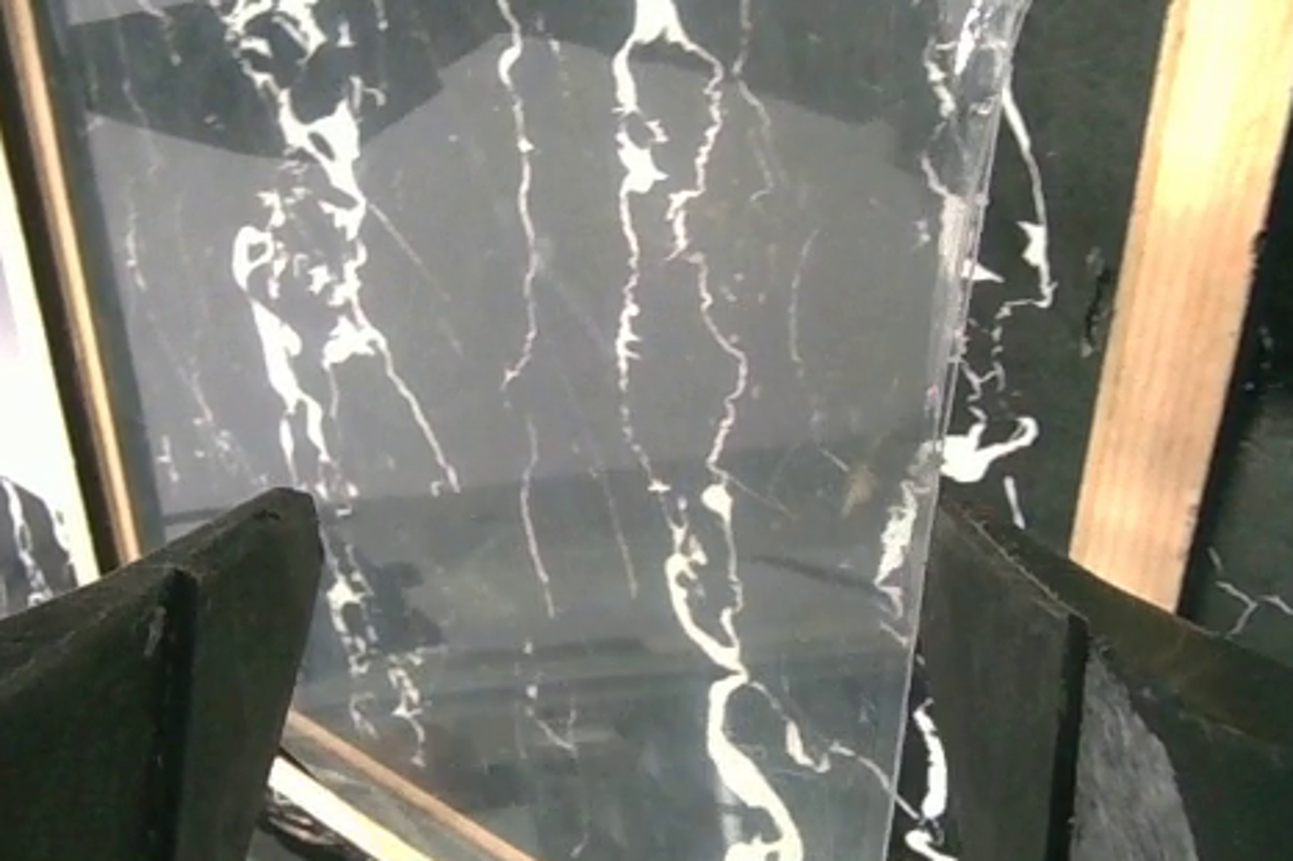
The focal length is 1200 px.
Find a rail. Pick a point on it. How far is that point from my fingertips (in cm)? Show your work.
Where the fingertips would meet: pixel (608, 521), depth ≈ 14.9 cm
Rail: pixel (1227, 117), depth ≈ 15.8 cm
Ahead = object depth - fingertip depth = 15.8 - 14.9 = 0.9 cm
Right of the fingertips ≈ 8.1 cm
Down from the fingertips ≈ -5.2 cm
Straight-line distance = sqrt(ahead^2 + right^2 + down^2) = sqrt(0.9^2 + 8.1^2 + (-5.2)^2) = 9.7 cm
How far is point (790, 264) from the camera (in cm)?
21.8
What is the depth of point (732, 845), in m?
0.282
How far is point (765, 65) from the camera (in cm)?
20.7
